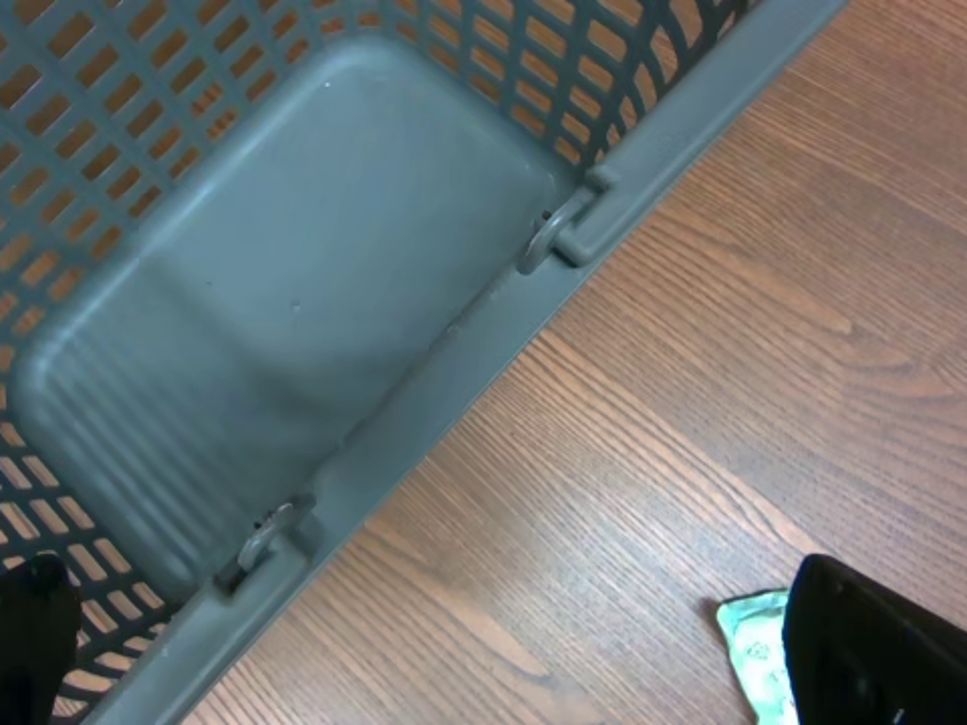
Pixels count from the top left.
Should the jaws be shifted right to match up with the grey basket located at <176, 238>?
Nope
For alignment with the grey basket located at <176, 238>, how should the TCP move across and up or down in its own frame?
6.1 inches left; 1.8 inches down
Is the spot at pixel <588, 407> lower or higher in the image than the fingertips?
Higher
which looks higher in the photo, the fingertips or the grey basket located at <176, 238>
The grey basket located at <176, 238>
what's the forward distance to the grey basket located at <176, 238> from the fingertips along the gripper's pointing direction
Roughly 14.6 inches
